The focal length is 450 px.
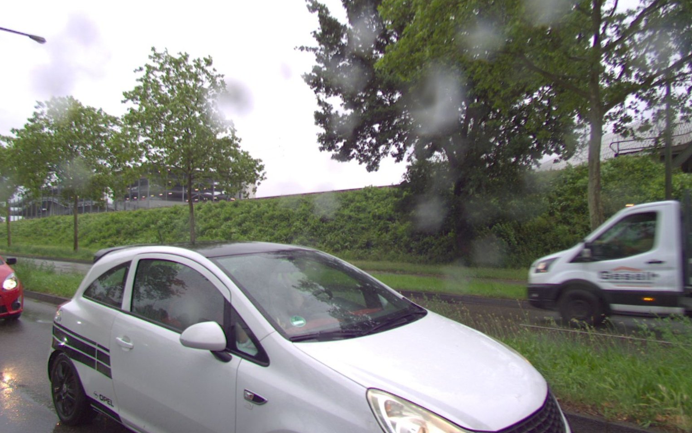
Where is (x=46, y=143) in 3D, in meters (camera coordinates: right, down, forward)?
(-21.23, -5.06, 30.44)

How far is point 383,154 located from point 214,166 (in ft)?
29.5

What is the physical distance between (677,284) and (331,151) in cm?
1962

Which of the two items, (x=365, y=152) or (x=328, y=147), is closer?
(x=328, y=147)

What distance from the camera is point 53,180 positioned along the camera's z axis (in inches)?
1307

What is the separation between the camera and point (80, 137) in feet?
99.7

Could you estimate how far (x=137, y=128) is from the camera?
2134 centimetres

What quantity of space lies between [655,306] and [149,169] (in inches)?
967

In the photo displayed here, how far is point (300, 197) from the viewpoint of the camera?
139ft

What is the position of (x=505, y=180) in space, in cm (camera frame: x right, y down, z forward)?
(716, -160, 2112)

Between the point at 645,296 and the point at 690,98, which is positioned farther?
the point at 690,98

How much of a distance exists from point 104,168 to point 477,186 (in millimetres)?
25769

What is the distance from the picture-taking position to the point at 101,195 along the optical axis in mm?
33075

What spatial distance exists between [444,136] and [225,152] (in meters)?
10.4

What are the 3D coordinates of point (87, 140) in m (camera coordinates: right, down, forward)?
(-20.23, -5.79, 33.99)

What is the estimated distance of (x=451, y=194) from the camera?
817 inches

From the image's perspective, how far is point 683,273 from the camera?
7.44m

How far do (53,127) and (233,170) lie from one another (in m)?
18.3

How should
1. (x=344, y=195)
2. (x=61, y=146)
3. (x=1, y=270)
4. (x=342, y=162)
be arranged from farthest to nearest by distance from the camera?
(x=344, y=195) → (x=61, y=146) → (x=342, y=162) → (x=1, y=270)

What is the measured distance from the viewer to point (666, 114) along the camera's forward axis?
1299 centimetres

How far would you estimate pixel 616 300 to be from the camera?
7.99 m

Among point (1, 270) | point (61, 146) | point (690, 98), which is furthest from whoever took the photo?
point (61, 146)

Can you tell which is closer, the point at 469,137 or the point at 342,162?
the point at 469,137
